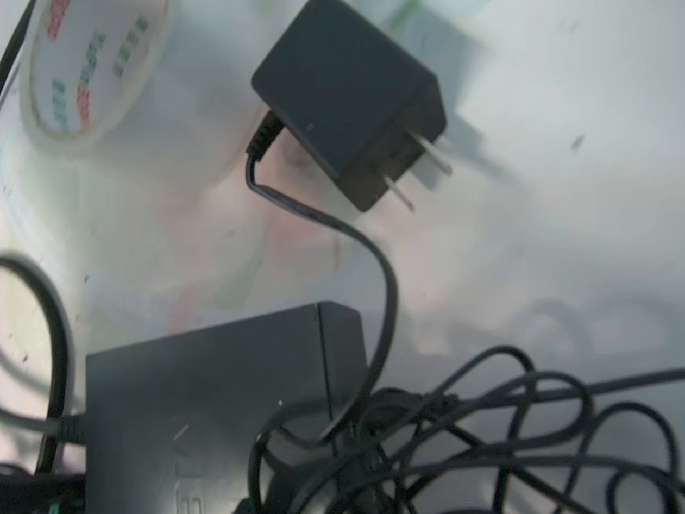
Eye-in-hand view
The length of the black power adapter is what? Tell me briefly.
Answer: I'd put the black power adapter at 5.4 cm.
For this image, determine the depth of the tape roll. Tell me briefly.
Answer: I'd say 16.4 cm.
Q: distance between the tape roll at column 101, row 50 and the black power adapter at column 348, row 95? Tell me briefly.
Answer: I'd say 13.5 cm.
